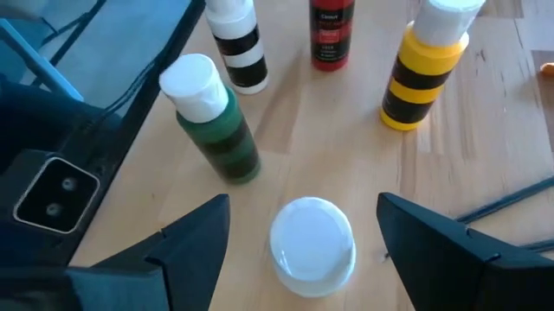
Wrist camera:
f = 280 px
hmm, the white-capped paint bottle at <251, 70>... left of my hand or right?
Left for the white-capped paint bottle at <251, 70>.
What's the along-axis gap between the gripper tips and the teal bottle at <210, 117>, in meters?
0.04 meters ahead.
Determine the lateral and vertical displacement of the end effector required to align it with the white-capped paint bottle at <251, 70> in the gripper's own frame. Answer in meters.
It's 0.04 meters left and 0.04 meters up in the gripper's frame.
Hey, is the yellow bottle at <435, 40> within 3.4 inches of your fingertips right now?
No.
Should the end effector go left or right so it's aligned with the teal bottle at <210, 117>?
I'm going with left.
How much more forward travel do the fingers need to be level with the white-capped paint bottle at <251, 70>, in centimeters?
Roughly 14 centimeters ahead of the tips.
